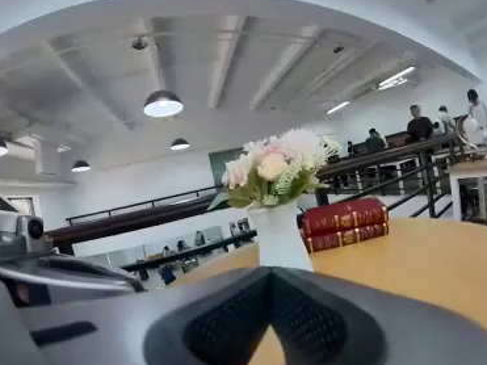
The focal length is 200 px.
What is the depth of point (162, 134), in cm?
534.5
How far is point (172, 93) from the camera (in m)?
2.130
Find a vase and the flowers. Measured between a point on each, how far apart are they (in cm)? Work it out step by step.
Vase: pixel (280, 238), depth ≈ 25.5 cm
Flowers: pixel (277, 166), depth ≈ 22.8 cm
Gap in the image plane ≈ 9.5 cm
Depth gap = 25.5 − 22.8 = 2.7 cm
Straight-line distance = √(gap in the image plane² + depth gap²) = √(9.5² + 2.7²) = 9.9 cm
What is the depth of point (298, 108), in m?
5.921
